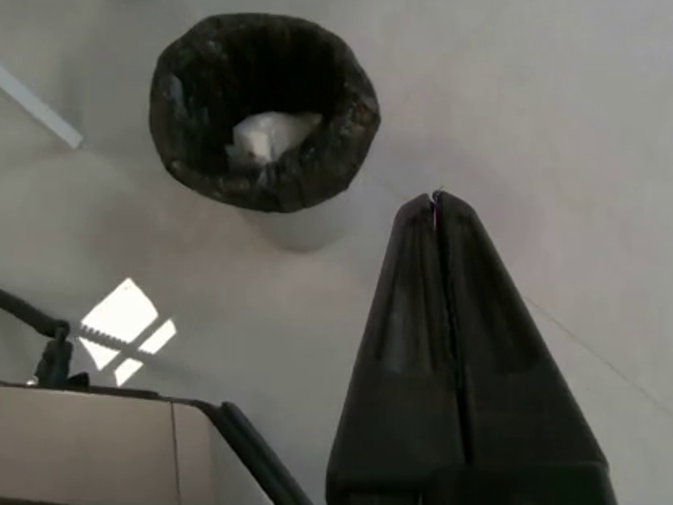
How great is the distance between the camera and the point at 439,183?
2.549 ft

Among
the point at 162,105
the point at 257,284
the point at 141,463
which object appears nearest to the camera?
the point at 141,463

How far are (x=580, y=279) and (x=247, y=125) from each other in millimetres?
493

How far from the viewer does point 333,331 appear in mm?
737

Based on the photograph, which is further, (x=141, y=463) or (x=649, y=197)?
(x=649, y=197)

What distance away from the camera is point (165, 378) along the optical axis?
2.496 ft

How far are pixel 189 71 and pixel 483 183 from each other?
428 mm

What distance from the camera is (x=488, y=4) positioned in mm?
857

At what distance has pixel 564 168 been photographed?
74.3 centimetres

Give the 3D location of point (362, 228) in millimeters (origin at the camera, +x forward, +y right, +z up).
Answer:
(777, 42, 36)

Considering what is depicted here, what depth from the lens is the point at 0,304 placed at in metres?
0.817

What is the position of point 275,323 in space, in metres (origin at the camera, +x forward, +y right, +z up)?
(0.755, -0.083, -0.100)

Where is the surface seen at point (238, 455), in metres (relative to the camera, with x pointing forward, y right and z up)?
(0.487, -0.087, -0.184)

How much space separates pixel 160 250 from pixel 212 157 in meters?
0.259

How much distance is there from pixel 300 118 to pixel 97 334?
43.0 cm

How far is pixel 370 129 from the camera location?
1.869ft

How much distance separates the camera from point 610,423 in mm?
641

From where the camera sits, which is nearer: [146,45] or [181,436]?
[181,436]

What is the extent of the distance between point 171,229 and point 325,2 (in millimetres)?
476

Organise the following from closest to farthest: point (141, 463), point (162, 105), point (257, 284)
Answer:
point (141, 463) → point (162, 105) → point (257, 284)

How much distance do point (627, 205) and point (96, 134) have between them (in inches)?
33.44

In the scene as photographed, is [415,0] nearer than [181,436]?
No

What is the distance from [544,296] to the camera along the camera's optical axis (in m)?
0.695
